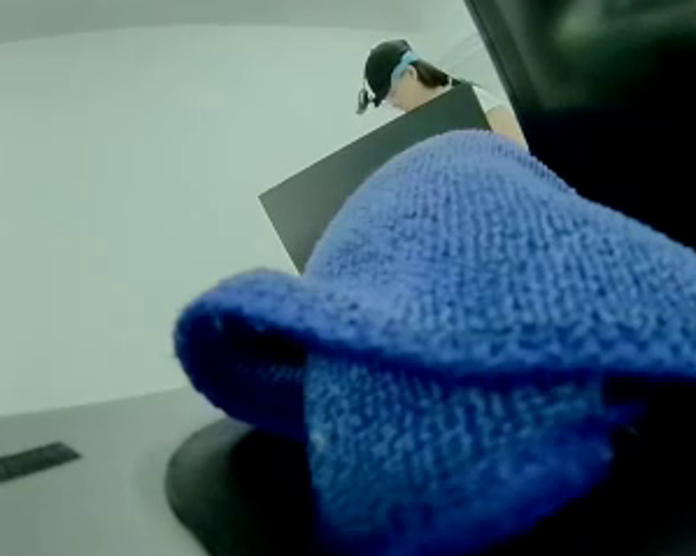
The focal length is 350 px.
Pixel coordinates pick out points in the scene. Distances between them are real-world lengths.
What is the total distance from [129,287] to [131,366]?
1.158 feet

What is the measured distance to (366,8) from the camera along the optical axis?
2750 mm

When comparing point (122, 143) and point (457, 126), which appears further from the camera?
point (122, 143)

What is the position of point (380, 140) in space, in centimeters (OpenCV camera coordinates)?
(4.7, -21.1, 51.8)

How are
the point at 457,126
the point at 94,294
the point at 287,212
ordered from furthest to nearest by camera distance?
the point at 94,294 > the point at 287,212 > the point at 457,126

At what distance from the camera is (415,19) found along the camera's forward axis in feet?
9.381

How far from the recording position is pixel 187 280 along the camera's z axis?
68.79 inches

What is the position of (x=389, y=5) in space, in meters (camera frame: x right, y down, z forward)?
(0.346, -2.789, 2.917)

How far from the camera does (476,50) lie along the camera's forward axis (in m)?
2.562

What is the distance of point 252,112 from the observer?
1.986 meters

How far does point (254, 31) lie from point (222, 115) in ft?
2.450

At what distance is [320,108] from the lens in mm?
2231

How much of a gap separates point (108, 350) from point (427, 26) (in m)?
3.571

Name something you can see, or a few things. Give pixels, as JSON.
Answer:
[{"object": "cloth", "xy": [499, 333]}]

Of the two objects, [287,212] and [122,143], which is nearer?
[287,212]

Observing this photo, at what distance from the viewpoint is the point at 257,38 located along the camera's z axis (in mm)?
2037

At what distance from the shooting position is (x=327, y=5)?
251.9cm

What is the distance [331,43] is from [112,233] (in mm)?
2037
